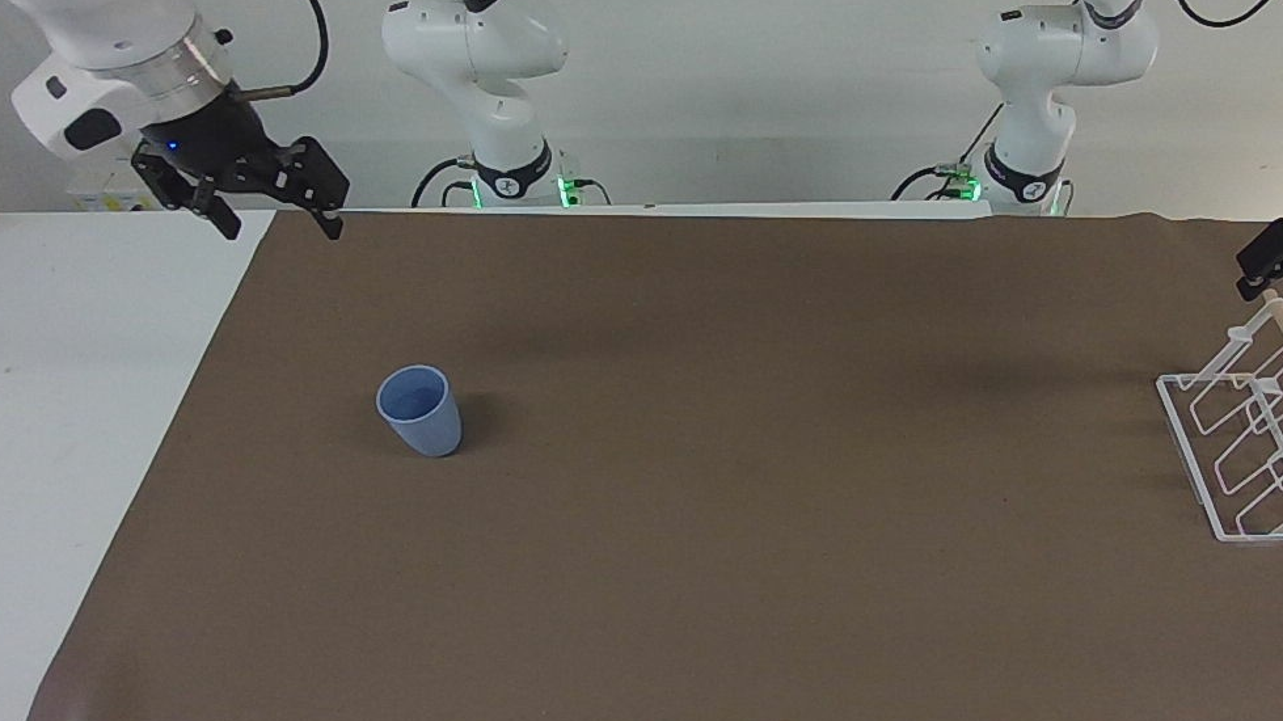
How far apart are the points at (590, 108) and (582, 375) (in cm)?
95.8
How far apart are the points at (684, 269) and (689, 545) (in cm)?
43.0
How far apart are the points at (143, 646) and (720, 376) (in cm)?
69.8
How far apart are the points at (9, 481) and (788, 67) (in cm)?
146.8
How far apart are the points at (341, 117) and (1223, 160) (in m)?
2.09
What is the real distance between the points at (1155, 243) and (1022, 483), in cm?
48.4
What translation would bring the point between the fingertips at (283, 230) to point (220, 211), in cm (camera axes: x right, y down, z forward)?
-4.2, -1.2, -2.2
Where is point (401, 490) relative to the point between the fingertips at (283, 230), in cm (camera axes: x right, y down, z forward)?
0.1, 27.0, 23.7
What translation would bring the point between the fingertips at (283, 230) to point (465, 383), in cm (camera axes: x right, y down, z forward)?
4.5, 14.3, 32.7
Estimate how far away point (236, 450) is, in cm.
99.0
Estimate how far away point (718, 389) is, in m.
1.06
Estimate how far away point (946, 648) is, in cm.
86.8
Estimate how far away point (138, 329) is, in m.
1.10
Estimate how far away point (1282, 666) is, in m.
0.86
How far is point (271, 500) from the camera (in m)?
0.95
